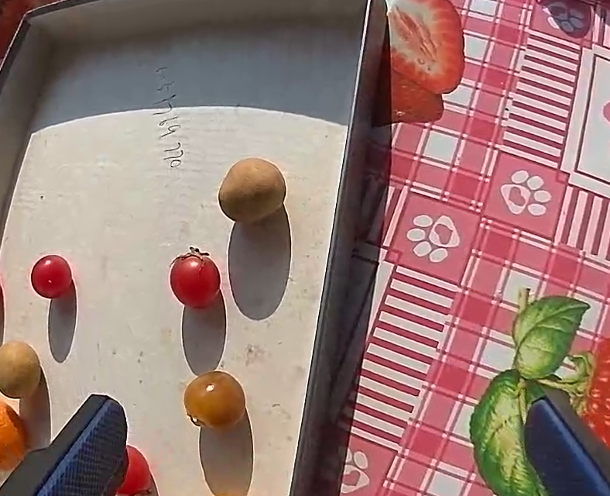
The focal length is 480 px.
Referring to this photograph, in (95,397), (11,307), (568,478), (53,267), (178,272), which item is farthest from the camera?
(11,307)

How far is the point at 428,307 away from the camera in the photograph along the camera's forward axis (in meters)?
0.170

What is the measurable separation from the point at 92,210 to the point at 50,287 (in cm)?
4.2

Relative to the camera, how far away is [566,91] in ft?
0.562

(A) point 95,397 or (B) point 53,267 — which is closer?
(A) point 95,397

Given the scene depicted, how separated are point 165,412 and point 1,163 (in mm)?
172

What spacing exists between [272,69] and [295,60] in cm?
1.1

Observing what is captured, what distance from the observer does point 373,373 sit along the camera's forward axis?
0.170 metres

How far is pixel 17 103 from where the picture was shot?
0.235 metres

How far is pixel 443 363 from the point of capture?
0.538 ft

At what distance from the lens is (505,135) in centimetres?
17.5

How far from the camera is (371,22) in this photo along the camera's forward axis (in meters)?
0.165

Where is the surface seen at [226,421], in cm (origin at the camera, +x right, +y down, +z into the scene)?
(-2.9, 6.2, 16.1)

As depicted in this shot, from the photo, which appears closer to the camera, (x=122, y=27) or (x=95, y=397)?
(x=95, y=397)

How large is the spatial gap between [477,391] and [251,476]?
0.304 feet

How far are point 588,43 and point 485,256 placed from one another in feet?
0.371

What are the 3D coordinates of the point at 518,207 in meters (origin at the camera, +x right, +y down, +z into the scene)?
(0.081, -0.016, 0.168)

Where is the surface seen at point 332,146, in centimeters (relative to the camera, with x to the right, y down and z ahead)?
(1.1, -4.1, 18.9)

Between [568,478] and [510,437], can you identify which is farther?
[510,437]

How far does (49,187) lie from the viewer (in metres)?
0.227

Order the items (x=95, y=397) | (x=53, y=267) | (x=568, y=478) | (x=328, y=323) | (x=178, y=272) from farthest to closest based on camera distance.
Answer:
(x=53, y=267), (x=178, y=272), (x=328, y=323), (x=95, y=397), (x=568, y=478)

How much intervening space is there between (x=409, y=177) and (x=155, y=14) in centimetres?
15.3

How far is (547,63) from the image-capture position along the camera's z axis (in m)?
0.176
